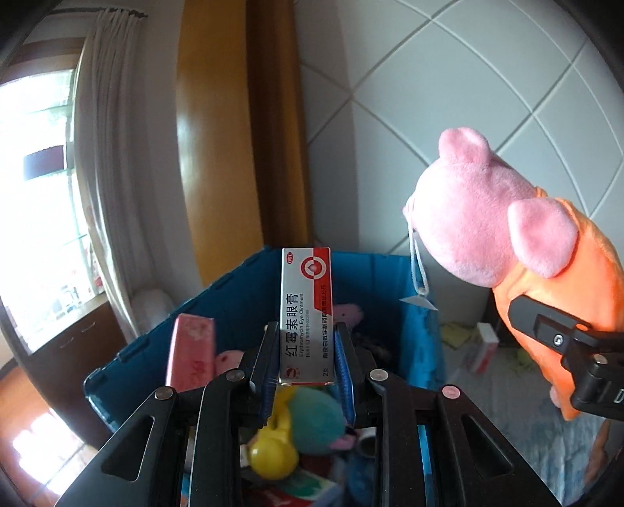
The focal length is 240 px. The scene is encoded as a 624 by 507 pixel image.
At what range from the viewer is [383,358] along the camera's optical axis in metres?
0.438

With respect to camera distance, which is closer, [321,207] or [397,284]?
[397,284]

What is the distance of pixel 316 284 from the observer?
0.116 m

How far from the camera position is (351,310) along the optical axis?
1.941 ft

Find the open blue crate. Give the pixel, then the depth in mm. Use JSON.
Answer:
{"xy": [242, 288], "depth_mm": 519}

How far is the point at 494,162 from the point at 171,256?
1.320 meters

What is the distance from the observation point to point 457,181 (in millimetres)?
94

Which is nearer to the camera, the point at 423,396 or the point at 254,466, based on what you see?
the point at 423,396

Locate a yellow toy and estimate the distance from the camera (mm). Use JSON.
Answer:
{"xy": [272, 452], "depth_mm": 188}

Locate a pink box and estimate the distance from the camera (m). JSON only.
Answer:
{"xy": [191, 355], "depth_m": 0.222}

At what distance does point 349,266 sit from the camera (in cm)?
58.9

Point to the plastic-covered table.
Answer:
[518, 440]

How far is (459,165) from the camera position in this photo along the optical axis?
95 mm

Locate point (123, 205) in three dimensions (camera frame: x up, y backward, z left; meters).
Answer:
(0.309, -0.946, 0.947)

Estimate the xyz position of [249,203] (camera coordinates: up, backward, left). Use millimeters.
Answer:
(172, -641, 162)

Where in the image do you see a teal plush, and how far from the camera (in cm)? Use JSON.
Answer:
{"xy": [316, 421], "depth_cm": 22.3}

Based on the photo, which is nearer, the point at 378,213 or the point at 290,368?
the point at 290,368

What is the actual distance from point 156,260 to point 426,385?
1.395 metres

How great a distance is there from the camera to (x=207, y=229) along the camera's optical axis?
732 millimetres

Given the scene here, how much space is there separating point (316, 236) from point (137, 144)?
1.099m

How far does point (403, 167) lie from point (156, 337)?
0.703 metres

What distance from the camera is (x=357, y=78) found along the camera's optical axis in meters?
0.540
